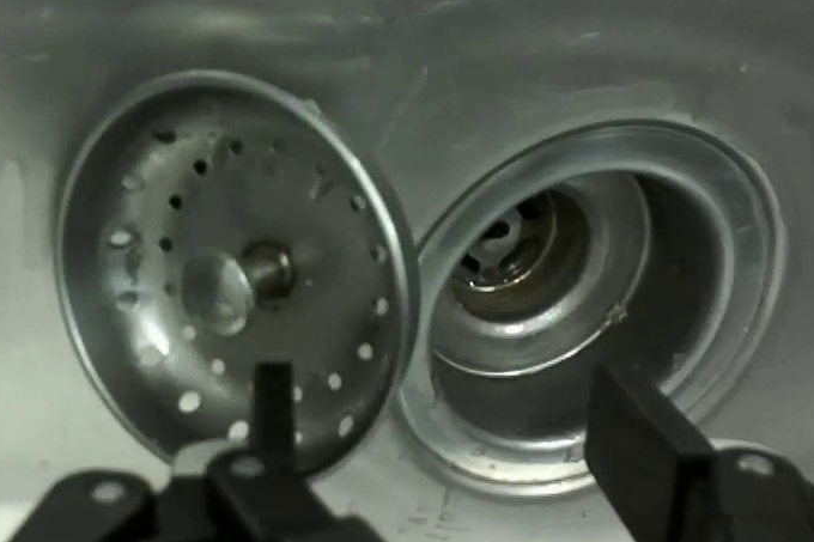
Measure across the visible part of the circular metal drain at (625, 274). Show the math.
Real size ~ 11.3 cm
Edge pixels: (401, 413), (767, 187)
Size in the image = sqrt((767 - 401)**2 + (413 - 187)**2) = 430 px
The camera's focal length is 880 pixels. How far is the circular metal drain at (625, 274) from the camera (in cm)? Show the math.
Distance = focal length * real size / size in the image = 880 * 11.3 / 430 = 23.1 cm
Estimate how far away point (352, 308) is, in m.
0.180
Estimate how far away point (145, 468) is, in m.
0.226
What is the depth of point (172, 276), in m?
0.196
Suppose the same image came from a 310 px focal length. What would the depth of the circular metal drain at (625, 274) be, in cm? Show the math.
Distance = focal length * real size / size in the image = 310 * 11.3 / 430 = 8.1 cm
